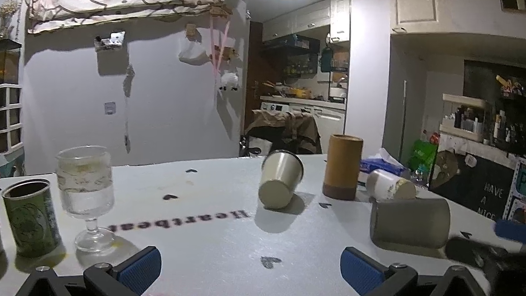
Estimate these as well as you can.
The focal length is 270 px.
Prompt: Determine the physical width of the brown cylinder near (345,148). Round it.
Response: 6 cm

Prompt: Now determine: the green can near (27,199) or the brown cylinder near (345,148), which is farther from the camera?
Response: the brown cylinder

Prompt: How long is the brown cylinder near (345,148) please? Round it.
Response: 12 cm

